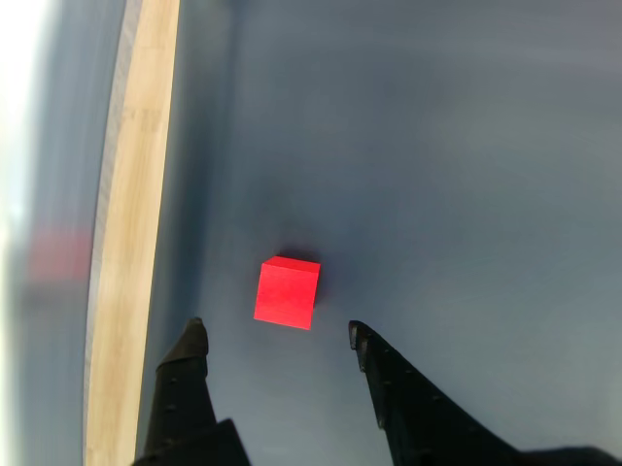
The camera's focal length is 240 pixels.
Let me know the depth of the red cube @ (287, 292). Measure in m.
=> 0.145 m, roughly.
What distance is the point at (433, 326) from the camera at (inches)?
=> Looks like 7.2 in.
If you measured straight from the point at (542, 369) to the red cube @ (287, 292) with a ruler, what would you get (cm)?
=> It's about 20.8 cm.
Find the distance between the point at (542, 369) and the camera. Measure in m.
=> Looks like 0.180 m.
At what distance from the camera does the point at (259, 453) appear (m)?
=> Close to 0.205 m.
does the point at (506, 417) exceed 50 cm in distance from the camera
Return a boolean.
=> False
